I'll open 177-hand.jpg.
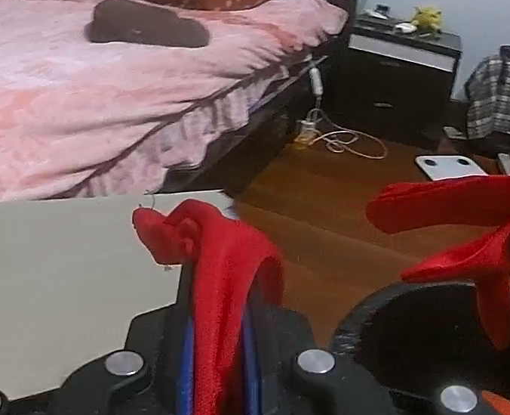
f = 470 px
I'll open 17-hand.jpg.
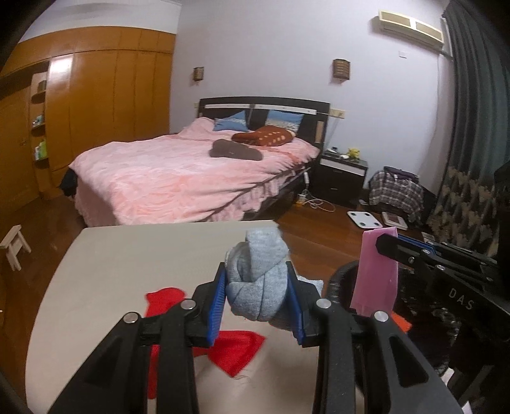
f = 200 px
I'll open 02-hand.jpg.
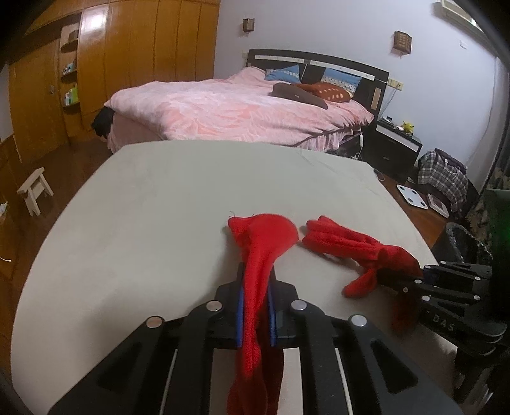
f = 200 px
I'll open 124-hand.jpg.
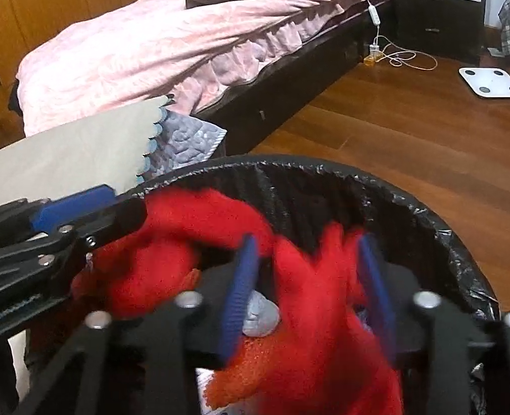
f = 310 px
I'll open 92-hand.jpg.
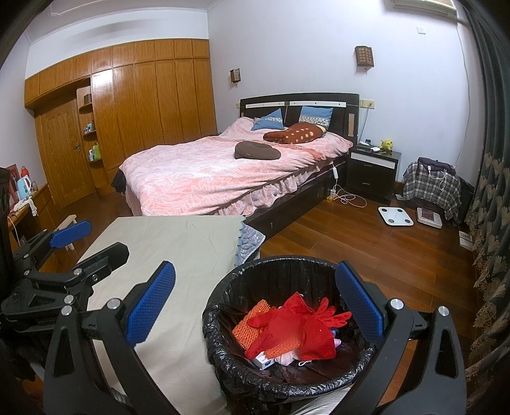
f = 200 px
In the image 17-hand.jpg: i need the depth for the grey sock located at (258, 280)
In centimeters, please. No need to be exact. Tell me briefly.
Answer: Around 9 cm.
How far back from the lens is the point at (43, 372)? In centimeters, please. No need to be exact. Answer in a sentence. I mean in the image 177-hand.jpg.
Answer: That's 33 cm.
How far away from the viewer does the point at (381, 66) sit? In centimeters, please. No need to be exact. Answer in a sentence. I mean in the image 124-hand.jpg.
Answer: That's 134 cm.
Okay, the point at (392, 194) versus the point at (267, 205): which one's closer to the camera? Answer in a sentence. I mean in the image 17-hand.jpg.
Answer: The point at (267, 205) sits closer.
